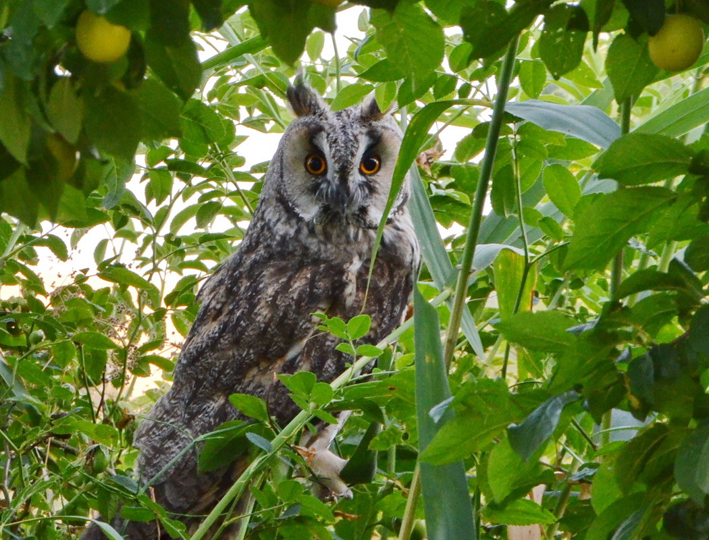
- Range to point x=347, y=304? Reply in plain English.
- About 123.6 centimeters from the camera.
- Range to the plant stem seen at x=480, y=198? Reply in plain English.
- About 74.7 centimeters from the camera.
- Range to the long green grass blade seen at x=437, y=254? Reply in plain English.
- About 86.6 centimeters from the camera.
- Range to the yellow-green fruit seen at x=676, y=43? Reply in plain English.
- About 58.0 centimeters from the camera.
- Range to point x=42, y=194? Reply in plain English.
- About 56.0 centimeters from the camera.
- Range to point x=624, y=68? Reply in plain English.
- About 63.3 centimeters from the camera.
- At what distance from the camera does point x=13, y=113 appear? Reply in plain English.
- About 52.6 centimeters.
